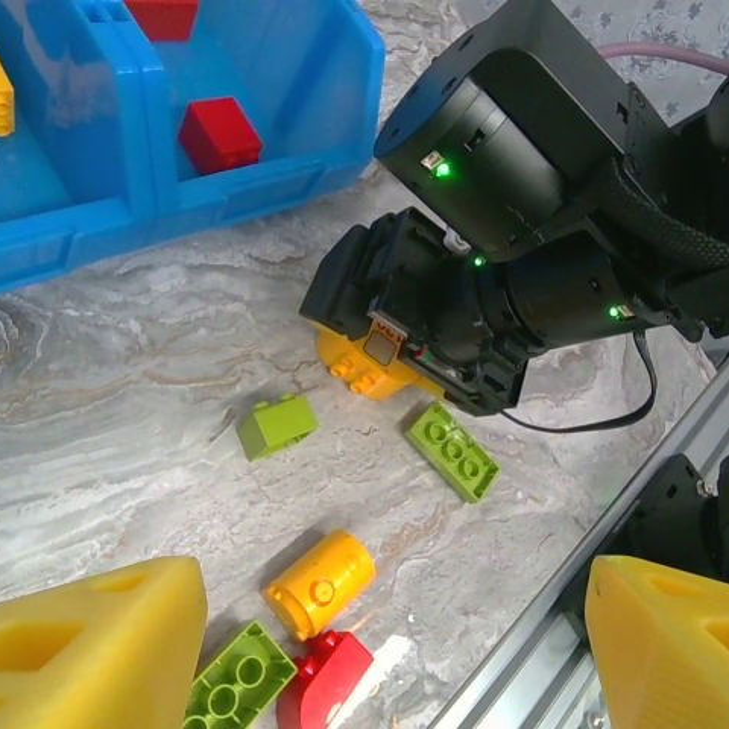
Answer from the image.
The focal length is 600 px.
Which way would a fan aimed from the lime green brick @ x=438, y=436 at the yellow-orange cylinder @ x=310, y=593 push the air, left or right as seen by the camera? left
To drag the yellow-orange cylinder @ x=310, y=593 away from the lime green brick @ x=438, y=436, should I pull it rightward in the picture? no
